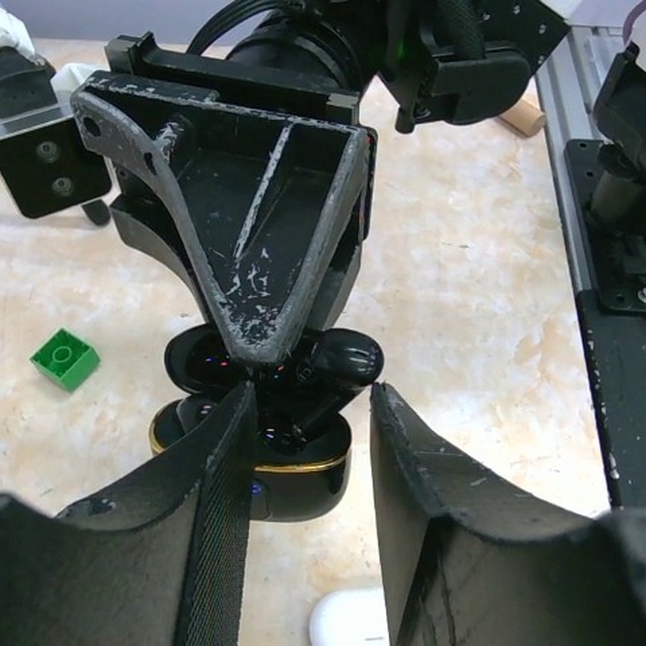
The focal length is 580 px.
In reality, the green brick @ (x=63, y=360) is 1.5 inches wide.
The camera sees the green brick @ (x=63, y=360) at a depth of 16.5 inches.
